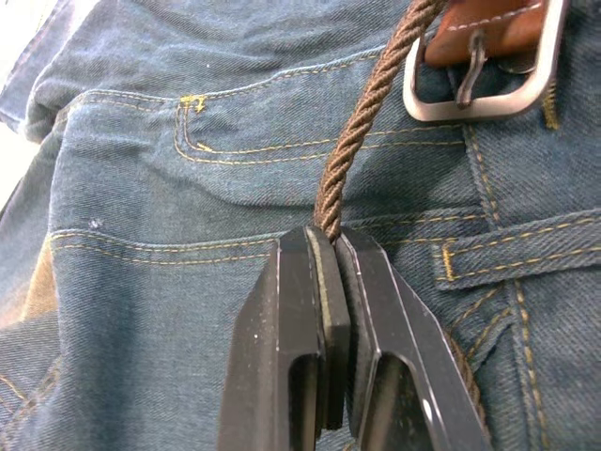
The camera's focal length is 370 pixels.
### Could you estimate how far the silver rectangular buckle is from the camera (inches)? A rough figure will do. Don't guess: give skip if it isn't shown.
4 in

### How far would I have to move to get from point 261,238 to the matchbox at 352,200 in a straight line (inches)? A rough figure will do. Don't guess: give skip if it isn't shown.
skip

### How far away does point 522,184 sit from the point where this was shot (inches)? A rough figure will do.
3 in

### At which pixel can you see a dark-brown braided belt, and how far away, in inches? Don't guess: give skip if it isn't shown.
362,113, 3 in

